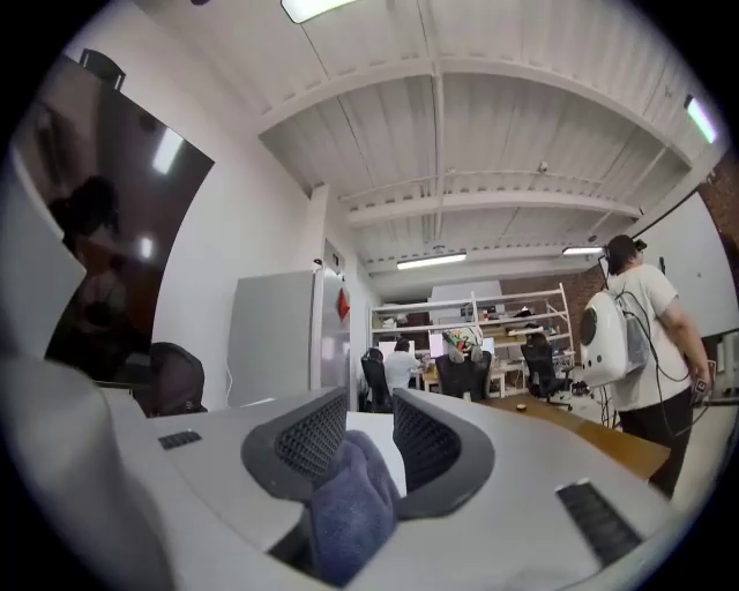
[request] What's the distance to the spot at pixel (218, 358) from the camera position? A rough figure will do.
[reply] 70 cm.
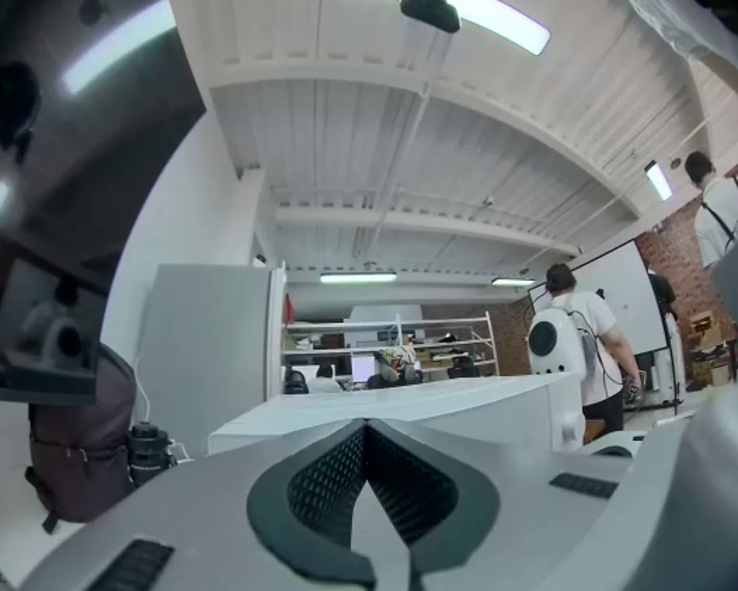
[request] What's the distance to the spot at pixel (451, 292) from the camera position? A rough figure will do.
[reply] 445 cm.
